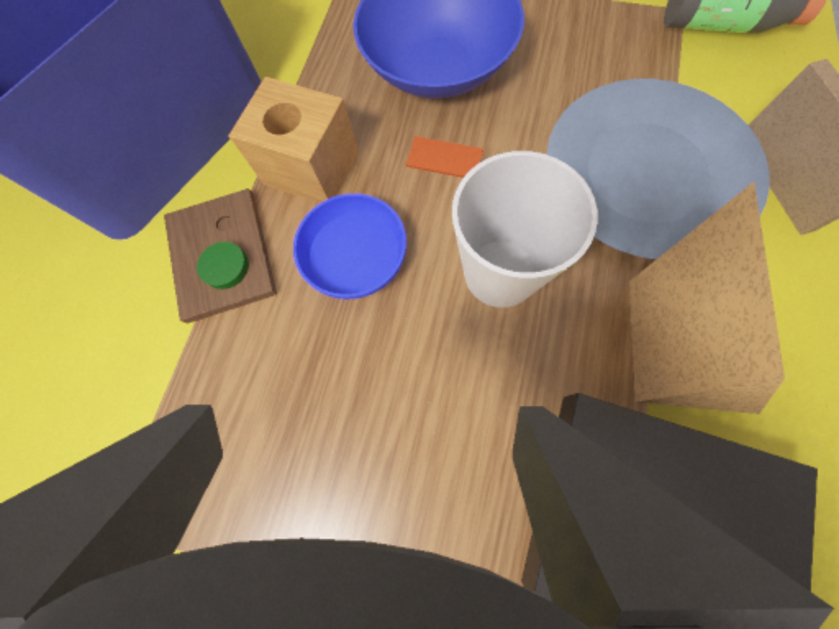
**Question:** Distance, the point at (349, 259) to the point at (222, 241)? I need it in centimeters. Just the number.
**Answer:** 11.1

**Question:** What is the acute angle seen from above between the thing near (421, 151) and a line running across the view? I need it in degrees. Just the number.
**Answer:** 15

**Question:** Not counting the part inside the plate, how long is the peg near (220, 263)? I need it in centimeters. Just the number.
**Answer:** 0.9

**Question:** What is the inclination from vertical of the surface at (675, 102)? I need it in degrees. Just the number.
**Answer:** 76

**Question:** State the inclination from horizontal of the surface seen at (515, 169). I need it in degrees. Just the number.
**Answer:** 82

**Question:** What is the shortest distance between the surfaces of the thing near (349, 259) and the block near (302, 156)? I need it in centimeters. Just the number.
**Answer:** 0.8

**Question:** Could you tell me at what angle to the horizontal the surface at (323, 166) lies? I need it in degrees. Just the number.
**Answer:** 90

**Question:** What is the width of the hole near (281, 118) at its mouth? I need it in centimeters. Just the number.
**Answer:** 3.0

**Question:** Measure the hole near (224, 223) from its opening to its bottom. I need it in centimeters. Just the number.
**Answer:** 0.3

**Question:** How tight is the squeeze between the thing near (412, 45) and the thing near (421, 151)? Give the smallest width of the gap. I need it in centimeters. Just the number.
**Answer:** 3.3

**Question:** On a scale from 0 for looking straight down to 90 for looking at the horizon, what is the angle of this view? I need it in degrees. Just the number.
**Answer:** 17

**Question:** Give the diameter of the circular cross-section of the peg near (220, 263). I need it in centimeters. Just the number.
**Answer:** 3.9

